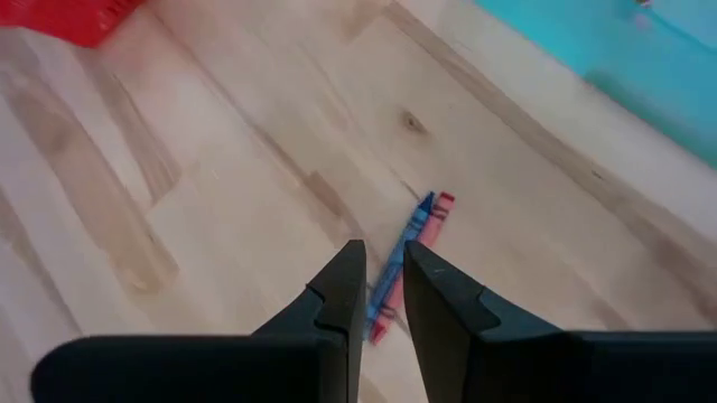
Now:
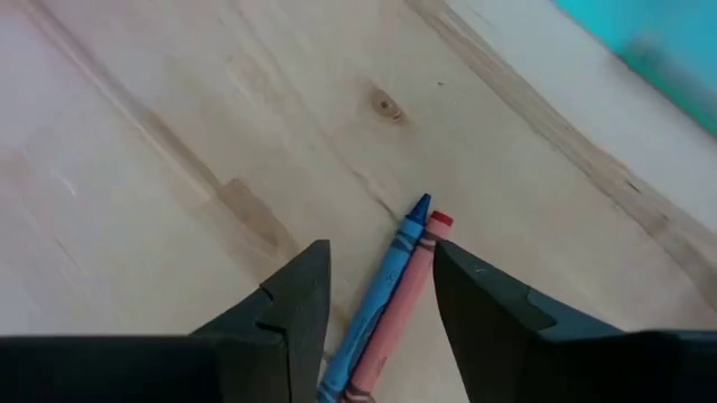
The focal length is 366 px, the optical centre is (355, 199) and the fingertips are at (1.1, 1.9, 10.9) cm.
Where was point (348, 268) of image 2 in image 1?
[384, 232]
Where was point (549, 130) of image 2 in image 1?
[532, 137]
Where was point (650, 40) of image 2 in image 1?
[605, 71]
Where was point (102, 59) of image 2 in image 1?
[233, 93]
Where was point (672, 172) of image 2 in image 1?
[631, 164]
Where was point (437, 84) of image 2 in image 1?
[448, 107]
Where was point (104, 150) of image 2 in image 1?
[237, 153]
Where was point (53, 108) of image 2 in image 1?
[208, 126]
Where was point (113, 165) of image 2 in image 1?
[242, 162]
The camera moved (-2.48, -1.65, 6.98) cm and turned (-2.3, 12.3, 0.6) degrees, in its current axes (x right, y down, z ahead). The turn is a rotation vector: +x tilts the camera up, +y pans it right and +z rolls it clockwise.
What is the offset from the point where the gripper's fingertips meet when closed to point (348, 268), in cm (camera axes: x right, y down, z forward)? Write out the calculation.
In image 1: (384, 232)
Lens distortion: small
Corrected for the turn = (384, 232) rotated by (2.3, -12.3, -0.6) degrees = (305, 217)
Parallax in y = 217 - 268 = -51 px
Pixels from centre = 217 - 199 = 18 px
Depth = (focal length · move down - pixels from centre · move ahead) / parallax = (366 · (-1.65) - 18 · 6.98) / (-51) = (-603.9 - 125.64) / (-51) = -729.54 / (-51) = 14.3 cm
Right of the camera = (x - centre x) · depth / focal length = (348 - 355) · 14.3 / 366 = -0.3 cm
Down from the camera = (y - centre y) · depth / focal length = (268 - 199) · 14.3 / 366 = 2.7 cm
From the fingertips = (right, down, depth) - fingertips = (-0.3, 2.7, 14.3) - (1.1, 1.9, 10.9) = (-1.4, 0.8, 3.4) cm
Would closing now pinch that exact spot? no
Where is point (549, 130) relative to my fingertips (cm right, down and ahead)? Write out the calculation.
In image 1: (532, 137)
Lens distortion: small
Corrected for the turn = (532, 137) rotated by (2.3, -12.3, -0.6) degrees = (443, 126)
Parallax in x = 443 - 549 = -106 px
Pixels from centre = 443 - 355 = 88 px
Depth = (focal length · move right - pixels from centre · move ahead) / parallax = (366 · (-2.48) - 88 · 6.98) / (-106) = (-907.68 - 614.24) / (-106) = -1521.92 / (-106) = 14.4 cm
Right of the camera = (x - centre x) · depth / focal length = (549 - 355) · 14.4 / 366 = 7.6 cm
Down from the camera = (y - centre y) · depth / focal length = (130 - 199) · 14.4 / 366 = -2.7 cm
From the fingertips = (right, down, depth) - fingertips = (7.6, -2.7, 14.4) - (1.1, 1.9, 10.9) = (6.5, -4.6, 3.5) cm
Would closing now pinch that exact spot? no
